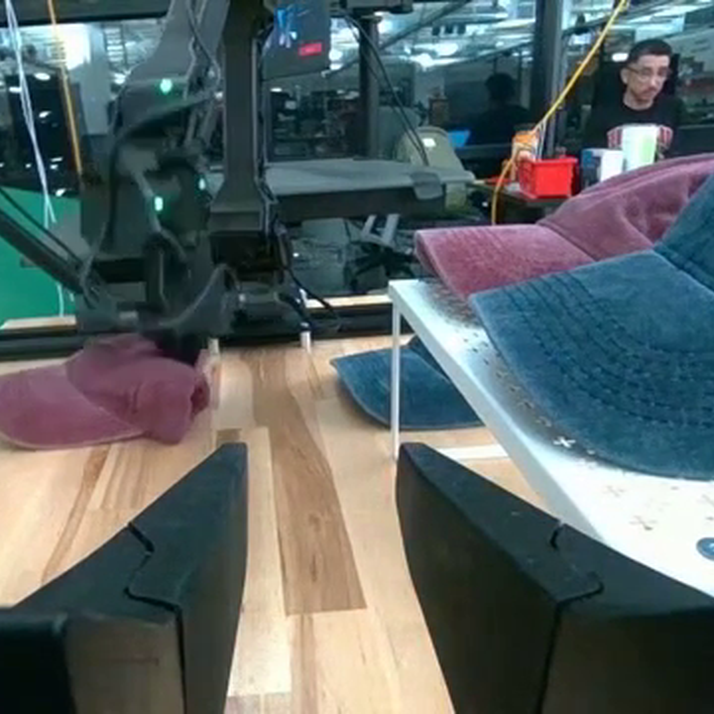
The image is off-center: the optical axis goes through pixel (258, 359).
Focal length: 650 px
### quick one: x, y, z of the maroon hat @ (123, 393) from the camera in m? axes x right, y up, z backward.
(-0.119, -0.027, -0.523)

